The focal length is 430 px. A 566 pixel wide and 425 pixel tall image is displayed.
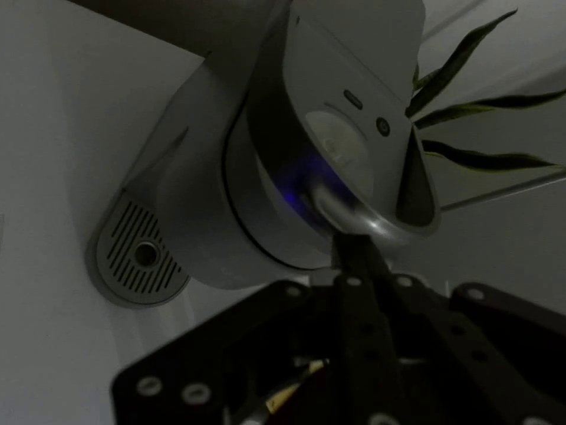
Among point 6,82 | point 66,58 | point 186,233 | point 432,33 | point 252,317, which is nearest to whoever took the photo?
point 252,317

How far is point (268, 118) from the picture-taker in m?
0.20

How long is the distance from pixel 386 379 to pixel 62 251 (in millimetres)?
422

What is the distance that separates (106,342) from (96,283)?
6.0cm

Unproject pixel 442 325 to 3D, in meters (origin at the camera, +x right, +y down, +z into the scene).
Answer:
(0.036, 0.026, 0.099)

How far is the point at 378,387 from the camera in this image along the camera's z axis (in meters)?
0.08

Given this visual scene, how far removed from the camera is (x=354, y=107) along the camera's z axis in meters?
0.26

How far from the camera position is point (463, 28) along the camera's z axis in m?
0.85

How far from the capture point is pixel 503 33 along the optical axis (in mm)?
867

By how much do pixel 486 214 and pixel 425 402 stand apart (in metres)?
1.05

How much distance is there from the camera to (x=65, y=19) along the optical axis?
1.614ft

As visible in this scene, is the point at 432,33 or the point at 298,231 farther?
the point at 432,33

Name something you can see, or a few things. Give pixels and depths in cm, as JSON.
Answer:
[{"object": "silver handle", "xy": [374, 221], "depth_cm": 19.2}]

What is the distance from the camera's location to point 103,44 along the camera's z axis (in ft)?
1.68

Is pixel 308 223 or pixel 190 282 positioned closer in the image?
pixel 308 223

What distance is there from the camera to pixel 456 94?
106.7 centimetres

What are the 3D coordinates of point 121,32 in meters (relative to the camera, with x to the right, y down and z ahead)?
(-0.200, -0.222, 0.532)

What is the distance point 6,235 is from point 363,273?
0.39 m
